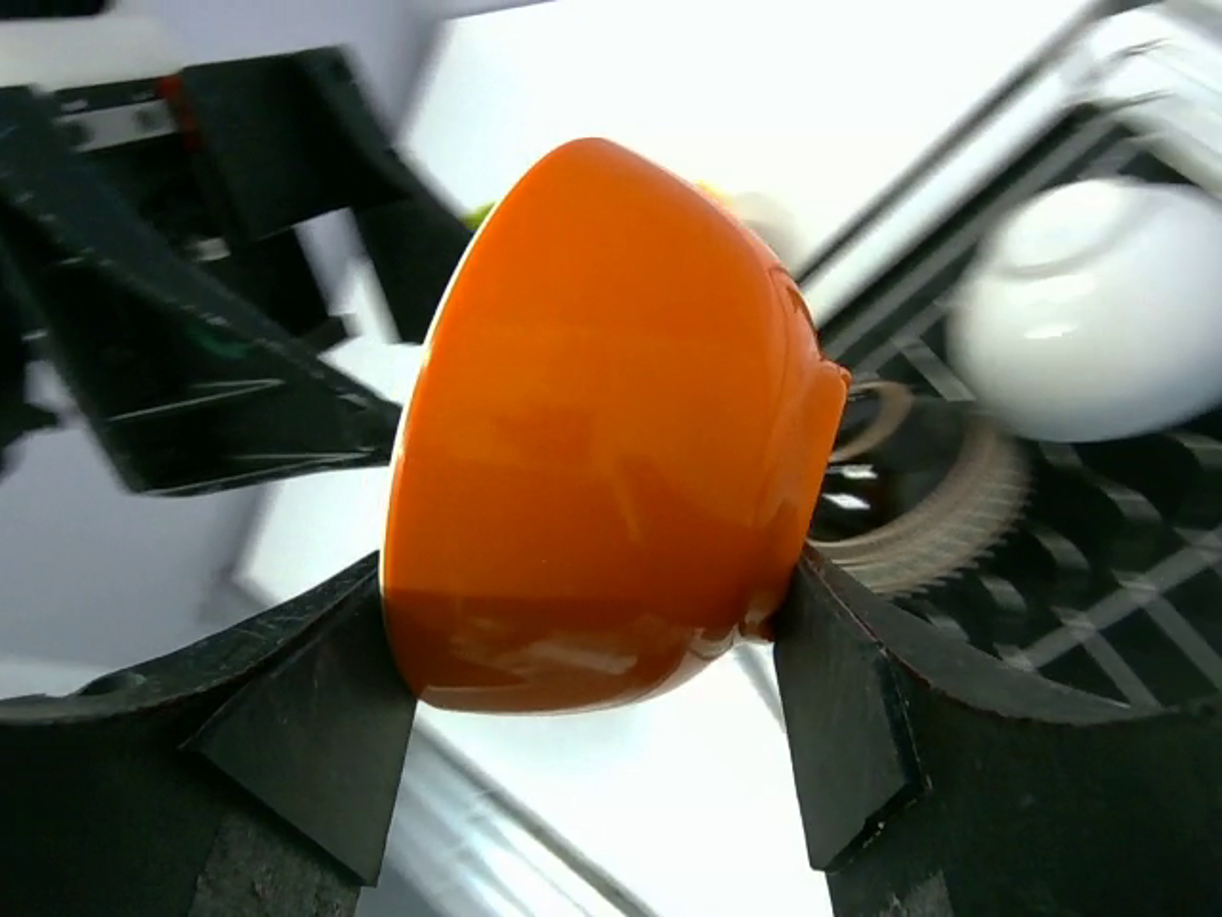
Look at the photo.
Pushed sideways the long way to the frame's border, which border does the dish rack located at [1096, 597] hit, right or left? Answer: left
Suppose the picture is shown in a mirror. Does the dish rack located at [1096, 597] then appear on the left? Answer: yes
